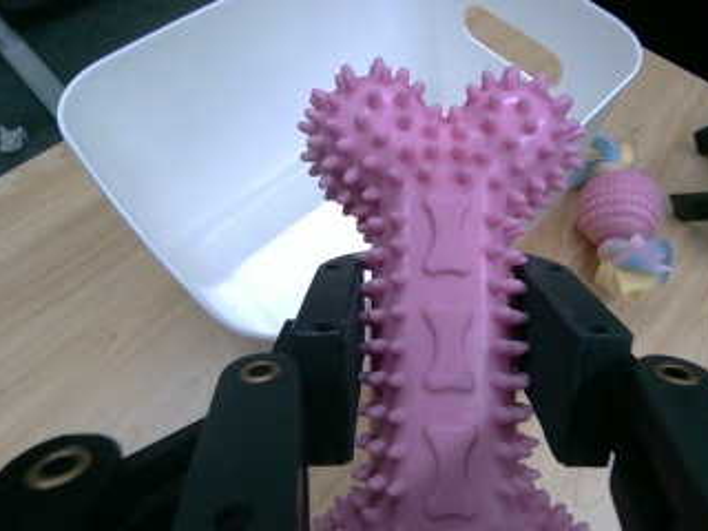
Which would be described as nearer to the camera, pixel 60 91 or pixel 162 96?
pixel 162 96

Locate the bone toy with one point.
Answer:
[441, 277]

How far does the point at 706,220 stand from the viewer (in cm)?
33.9

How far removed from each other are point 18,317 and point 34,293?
0.060 feet

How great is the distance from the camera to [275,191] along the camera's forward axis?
36.9cm

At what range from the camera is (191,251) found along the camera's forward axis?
13.25 inches

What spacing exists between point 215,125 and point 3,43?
4.789 ft

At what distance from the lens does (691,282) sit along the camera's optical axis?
1.101 ft

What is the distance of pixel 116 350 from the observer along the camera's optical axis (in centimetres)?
32.3

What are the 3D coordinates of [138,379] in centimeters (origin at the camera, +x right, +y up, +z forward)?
(-13.5, -7.2, 31.4)

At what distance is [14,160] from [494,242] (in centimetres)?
146.6

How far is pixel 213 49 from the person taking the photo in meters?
0.273

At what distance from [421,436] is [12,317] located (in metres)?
0.355

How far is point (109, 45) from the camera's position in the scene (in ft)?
4.725

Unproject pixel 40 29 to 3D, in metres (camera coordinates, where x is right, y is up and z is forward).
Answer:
(-0.911, 0.689, 1.472)

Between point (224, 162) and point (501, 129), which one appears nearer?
point (501, 129)

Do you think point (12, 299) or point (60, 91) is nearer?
point (12, 299)

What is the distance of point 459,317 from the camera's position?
0.245 feet
